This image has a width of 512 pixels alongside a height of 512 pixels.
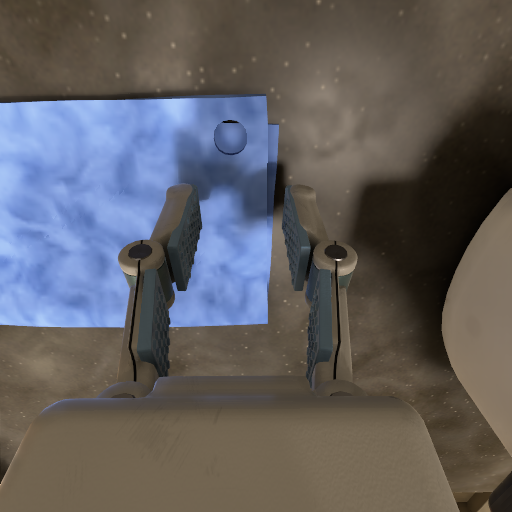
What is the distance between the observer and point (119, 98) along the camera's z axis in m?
0.147

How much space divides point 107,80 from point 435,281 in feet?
0.747

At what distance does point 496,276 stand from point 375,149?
0.089 m

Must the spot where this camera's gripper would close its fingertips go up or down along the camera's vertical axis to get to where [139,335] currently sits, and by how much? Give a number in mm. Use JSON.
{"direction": "down", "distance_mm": 35}

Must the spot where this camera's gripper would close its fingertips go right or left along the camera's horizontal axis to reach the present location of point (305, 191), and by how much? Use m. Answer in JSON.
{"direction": "right", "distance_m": 0.028}

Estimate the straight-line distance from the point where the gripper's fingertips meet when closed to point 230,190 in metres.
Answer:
0.036

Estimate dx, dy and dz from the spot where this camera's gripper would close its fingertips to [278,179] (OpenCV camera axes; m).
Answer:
(0.019, -0.029, 0.033)

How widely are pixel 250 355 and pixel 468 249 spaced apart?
0.167 metres

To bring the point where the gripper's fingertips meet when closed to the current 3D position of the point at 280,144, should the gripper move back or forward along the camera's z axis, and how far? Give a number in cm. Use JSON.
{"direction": "forward", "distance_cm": 2.4}

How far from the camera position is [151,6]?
129mm

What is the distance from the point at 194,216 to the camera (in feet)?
0.430

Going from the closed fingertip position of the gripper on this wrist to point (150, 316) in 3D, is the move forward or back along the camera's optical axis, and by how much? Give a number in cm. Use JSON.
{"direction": "back", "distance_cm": 5.2}

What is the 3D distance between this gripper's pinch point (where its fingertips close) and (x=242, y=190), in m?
0.035

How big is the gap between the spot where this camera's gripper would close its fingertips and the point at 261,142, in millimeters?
47

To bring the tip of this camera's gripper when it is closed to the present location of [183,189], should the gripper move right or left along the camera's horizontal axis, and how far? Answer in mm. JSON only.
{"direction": "left", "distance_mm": 25}

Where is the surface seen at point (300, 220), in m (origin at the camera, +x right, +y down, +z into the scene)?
(0.017, -0.014, 0.117)

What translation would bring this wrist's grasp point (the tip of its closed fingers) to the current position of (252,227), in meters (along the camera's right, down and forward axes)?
(0.005, -0.002, 0.038)

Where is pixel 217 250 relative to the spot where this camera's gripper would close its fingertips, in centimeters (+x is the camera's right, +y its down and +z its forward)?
(-1.7, 1.1, 4.6)

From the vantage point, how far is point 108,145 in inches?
5.94

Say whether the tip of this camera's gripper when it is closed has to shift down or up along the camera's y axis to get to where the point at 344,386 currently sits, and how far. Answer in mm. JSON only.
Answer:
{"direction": "down", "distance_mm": 44}
